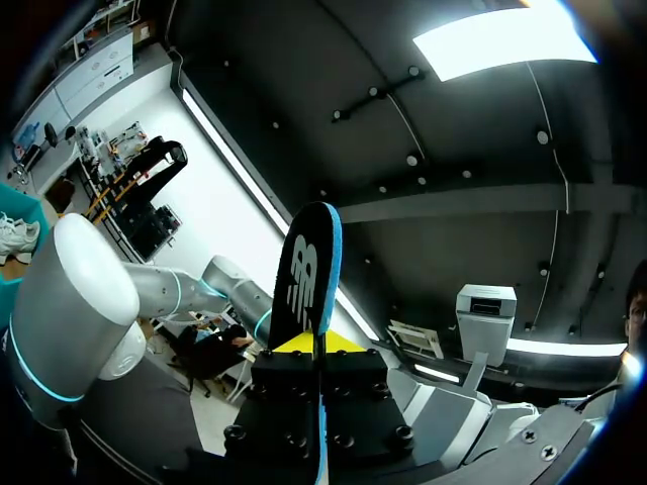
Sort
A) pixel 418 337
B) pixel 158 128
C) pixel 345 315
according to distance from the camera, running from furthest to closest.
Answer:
1. pixel 345 315
2. pixel 418 337
3. pixel 158 128

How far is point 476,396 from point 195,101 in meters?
3.67

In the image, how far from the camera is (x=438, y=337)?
2.81m

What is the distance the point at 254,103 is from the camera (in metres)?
2.64

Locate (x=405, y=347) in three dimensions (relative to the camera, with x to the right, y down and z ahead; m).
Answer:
(1.698, 2.003, 3.753)

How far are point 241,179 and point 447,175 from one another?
9.164 feet

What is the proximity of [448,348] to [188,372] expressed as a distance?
399.4cm

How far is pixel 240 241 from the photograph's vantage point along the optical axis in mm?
3010

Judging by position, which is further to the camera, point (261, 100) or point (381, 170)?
point (261, 100)

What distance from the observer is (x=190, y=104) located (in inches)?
85.48

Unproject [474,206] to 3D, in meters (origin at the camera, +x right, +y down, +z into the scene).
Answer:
(1.305, -0.353, 1.462)

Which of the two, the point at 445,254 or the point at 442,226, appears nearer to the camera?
the point at 442,226

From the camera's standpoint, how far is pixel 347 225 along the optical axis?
11.722 feet

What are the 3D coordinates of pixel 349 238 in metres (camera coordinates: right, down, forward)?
(0.481, -0.157, 3.725)

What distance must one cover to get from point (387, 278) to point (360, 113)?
9.239 feet

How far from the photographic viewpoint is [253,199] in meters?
3.15

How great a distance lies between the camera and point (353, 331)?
168.31 inches

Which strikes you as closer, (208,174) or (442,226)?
(442,226)

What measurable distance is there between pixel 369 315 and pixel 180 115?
498.5cm

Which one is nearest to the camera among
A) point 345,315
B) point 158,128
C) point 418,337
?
point 158,128

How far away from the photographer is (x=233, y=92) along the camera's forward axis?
2431mm

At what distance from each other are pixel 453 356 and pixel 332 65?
15.851 feet

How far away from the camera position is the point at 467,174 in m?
1.48
